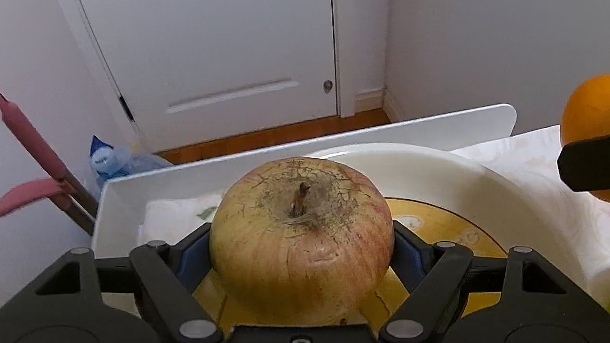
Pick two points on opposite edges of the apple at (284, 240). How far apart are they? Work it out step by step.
Real span ~ 6.6 cm
Edges: (209, 239), (393, 243)
Span in the image = sqrt((393 - 209)**2 + (243 - 239)**2) = 184 px
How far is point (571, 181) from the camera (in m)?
0.104
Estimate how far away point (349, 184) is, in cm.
12.8
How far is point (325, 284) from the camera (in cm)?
10.6
